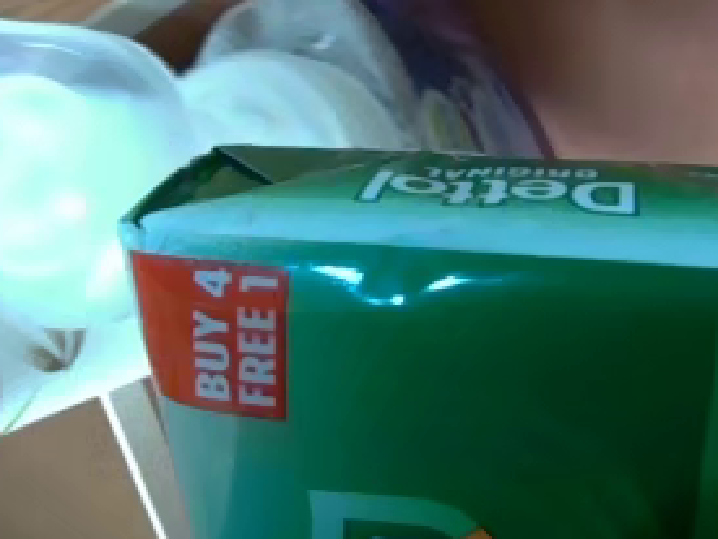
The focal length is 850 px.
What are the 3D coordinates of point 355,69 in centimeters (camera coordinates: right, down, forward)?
(0.0, -3.5, 15.1)

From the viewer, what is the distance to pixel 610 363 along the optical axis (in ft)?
0.173

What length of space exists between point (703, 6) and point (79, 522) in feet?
0.910

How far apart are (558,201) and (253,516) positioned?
32 millimetres

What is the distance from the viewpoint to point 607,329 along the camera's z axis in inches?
2.05

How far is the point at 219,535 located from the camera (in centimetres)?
6.6

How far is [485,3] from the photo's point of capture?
9.68 inches

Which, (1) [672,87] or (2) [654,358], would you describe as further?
(1) [672,87]

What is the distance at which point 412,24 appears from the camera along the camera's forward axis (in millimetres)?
255

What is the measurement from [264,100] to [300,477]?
3.57 inches

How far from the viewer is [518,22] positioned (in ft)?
0.793

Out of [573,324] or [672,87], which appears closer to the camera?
[573,324]

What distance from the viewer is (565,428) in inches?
2.17

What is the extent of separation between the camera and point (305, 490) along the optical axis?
0.062m

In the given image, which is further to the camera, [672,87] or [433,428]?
[672,87]

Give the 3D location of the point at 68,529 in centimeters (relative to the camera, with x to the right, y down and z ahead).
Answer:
(-10.5, 9.6, 33.1)

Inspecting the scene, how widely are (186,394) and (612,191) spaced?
3.5cm

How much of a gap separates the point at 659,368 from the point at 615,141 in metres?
0.193

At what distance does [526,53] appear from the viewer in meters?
0.242

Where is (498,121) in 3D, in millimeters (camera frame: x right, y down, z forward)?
(40, -42, 235)
